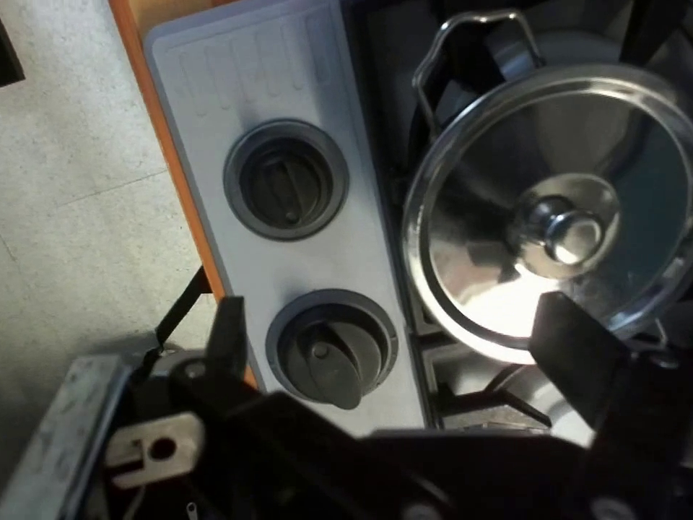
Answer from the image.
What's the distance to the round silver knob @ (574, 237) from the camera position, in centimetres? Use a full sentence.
The round silver knob @ (574, 237) sits 16.2 cm from the camera.
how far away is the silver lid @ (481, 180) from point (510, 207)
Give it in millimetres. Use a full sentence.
The distance from point (510, 207) to the silver lid @ (481, 180) is 13 mm.
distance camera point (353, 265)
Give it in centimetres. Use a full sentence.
From where the picture was taken, point (353, 265) is about 22.8 cm away.
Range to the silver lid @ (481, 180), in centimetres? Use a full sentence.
The distance from the camera to the silver lid @ (481, 180) is 16.9 cm.
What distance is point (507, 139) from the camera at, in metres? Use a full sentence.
Looking through the camera, point (507, 139) is about 0.165 m away.
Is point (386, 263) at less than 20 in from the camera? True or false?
true
